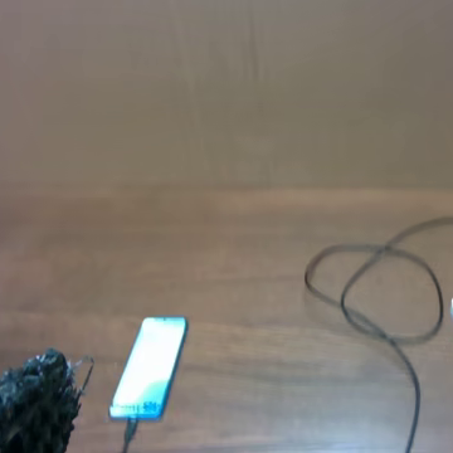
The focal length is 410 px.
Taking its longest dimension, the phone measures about 0.16 meters.
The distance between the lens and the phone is 0.58 meters.
